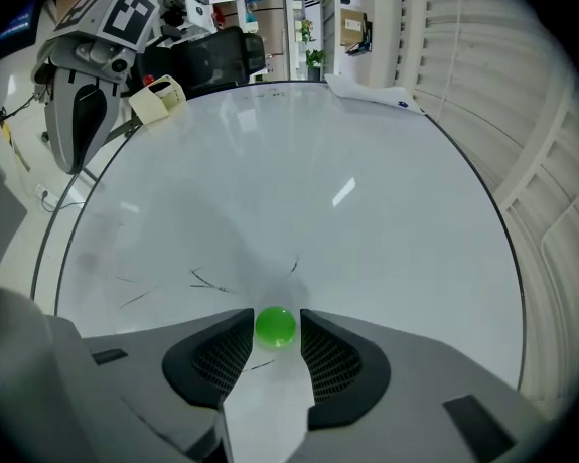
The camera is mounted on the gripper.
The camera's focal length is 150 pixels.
Depth estimate for the spot at (275, 326), please. I need it in millimetres. 106
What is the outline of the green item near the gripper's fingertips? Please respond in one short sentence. The green item has a round outline.
How far does the spot at pixel (135, 221) lie from the point of view of this shot in millimetres? 151
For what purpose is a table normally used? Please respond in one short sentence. A table is normally used to provide a flat surface for placing or working on things.
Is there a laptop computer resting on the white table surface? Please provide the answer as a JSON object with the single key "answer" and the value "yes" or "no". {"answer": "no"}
